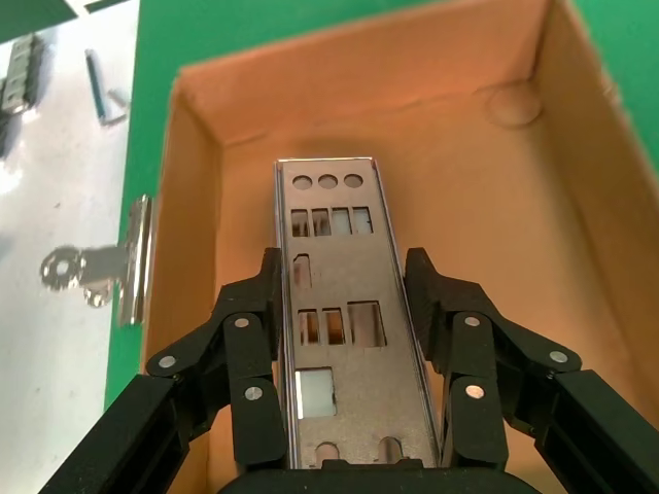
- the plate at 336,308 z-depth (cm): 15.7
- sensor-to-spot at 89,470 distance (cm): 7.6
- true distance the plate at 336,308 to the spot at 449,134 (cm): 12.8
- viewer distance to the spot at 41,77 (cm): 52.6
